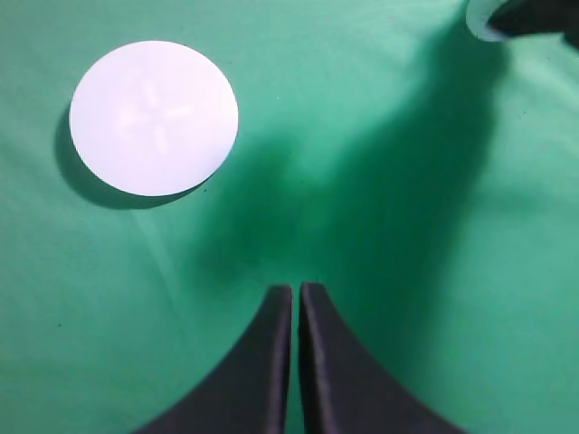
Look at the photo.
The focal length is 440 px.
What's the actual width across the white round plate @ (154, 119)?
Options: 0.060 m | 0.119 m | 0.239 m | 0.030 m
0.119 m
Can you tell how far the white round plate @ (154, 119) is from the camera?
Options: 0.327 m | 0.091 m | 0.173 m
0.327 m
